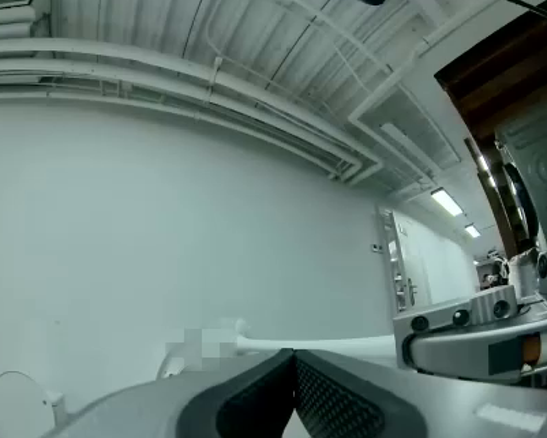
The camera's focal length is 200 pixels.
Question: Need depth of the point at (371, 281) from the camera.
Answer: It's 1.85 meters away.

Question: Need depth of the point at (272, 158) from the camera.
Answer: It's 1.82 meters away.

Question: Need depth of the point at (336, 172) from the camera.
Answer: It's 2.03 meters away.

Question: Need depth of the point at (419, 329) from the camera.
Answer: It's 0.11 meters away.

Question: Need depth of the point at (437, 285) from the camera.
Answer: It's 2.61 meters away.

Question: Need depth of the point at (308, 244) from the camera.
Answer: It's 1.63 meters away.

